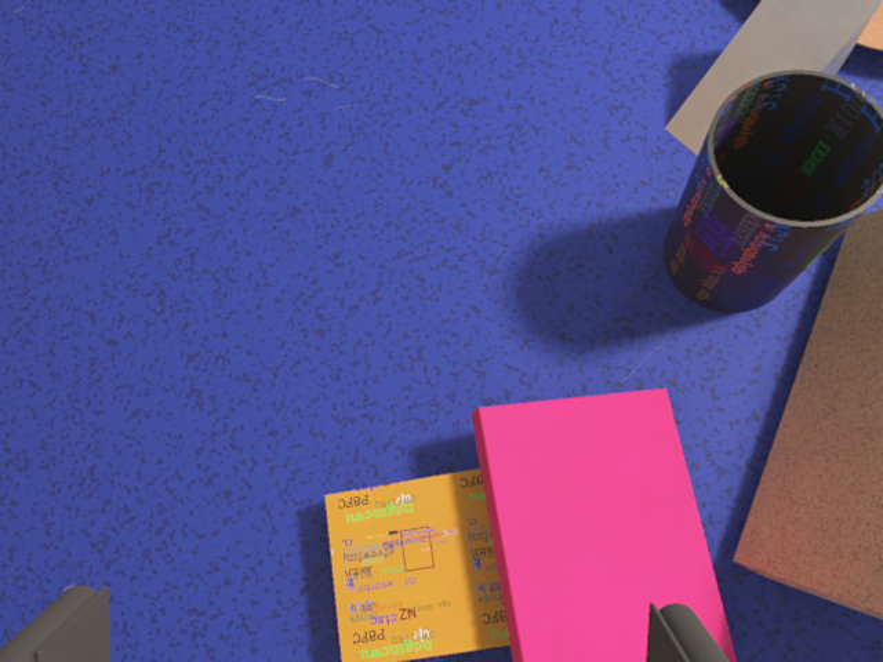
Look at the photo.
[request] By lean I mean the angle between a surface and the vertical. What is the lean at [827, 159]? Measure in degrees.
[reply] 0
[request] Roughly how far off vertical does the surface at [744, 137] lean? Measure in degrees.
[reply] 0
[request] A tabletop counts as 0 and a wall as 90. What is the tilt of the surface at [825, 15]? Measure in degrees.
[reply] 44
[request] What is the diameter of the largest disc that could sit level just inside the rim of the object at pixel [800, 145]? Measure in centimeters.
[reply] 5.8
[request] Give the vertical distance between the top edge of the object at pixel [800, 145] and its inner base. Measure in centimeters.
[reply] 9.4
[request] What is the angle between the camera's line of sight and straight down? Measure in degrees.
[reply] 18
